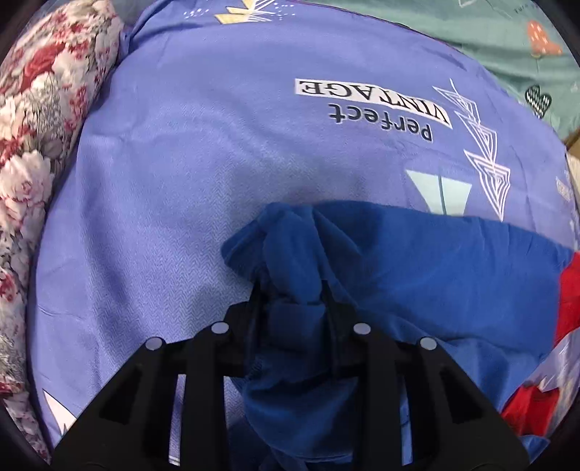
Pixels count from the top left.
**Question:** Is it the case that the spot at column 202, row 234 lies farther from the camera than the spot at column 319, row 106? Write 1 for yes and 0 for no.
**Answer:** 0

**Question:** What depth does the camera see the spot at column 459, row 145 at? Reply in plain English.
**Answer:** The estimated depth of the spot at column 459, row 145 from the camera is 0.174 m.

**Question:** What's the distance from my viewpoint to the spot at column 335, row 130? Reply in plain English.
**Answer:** The spot at column 335, row 130 sits 0.163 m from the camera.

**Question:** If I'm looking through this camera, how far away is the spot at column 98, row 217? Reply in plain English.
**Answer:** The spot at column 98, row 217 sits 0.134 m from the camera.

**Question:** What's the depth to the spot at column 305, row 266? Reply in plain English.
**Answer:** The spot at column 305, row 266 appears at a camera distance of 0.109 m.

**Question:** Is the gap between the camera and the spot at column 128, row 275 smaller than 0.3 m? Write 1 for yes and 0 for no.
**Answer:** 1

